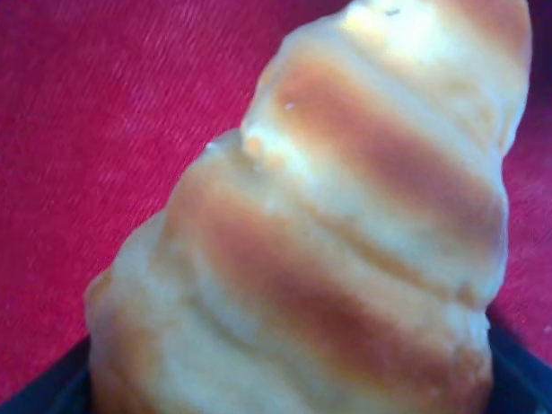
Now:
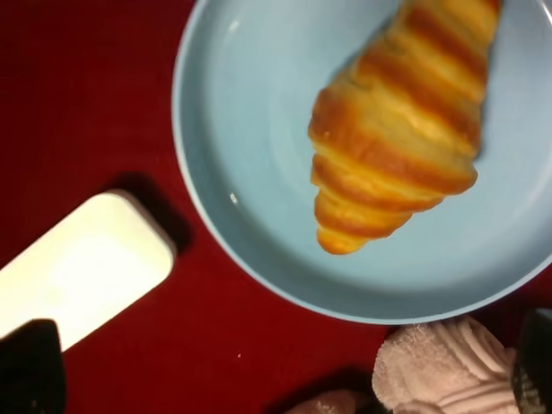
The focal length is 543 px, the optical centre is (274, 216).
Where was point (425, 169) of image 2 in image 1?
out of view
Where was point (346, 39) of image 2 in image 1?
out of view
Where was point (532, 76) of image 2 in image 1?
out of view
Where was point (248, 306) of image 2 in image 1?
out of view
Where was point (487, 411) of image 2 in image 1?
out of view
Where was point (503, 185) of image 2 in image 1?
out of view
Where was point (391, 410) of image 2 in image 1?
out of view
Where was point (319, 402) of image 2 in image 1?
out of view
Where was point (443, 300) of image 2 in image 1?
out of view
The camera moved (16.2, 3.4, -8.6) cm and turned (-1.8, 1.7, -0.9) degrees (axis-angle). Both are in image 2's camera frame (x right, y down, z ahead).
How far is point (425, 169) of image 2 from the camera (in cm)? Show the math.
Same point in image 1: out of view, so can't triangulate
Depth by eye ≈ 22.4 cm
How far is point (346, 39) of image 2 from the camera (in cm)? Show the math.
Same point in image 1: out of view, so can't triangulate
Depth by eye ≈ 27.1 cm
